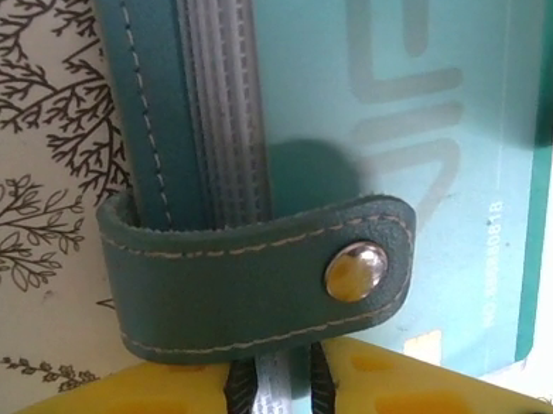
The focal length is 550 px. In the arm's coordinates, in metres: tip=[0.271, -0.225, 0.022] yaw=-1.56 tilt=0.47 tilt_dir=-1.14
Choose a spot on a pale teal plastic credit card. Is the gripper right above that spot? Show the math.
Pale teal plastic credit card: at (410, 101)
Where the gripper would land: (284, 359)
Offset right in the image ≈ 0.019 m
Offset up in the image ≈ 0.044 m
Image right, in the arm's axes = (cos(yaw), sin(yaw)) = (cos(-1.56), sin(-1.56)) = (0.011, -1.000)
Image up, in the arm's axes = (-sin(yaw), cos(yaw)) = (1.000, 0.011)
Move = offset right × image right + offset up × image up = 0.019 × (0.011, -1.000) + 0.044 × (1.000, 0.011) = (0.044, -0.019) m
New position = tip + move = (0.271, -0.225) + (0.044, -0.019) = (0.315, -0.244) m
Length of the move = √(0.044² + (-0.019)²) = 0.048 m
Lined up (within 0.02 m)? 0.048 ≥ 0.02, so no
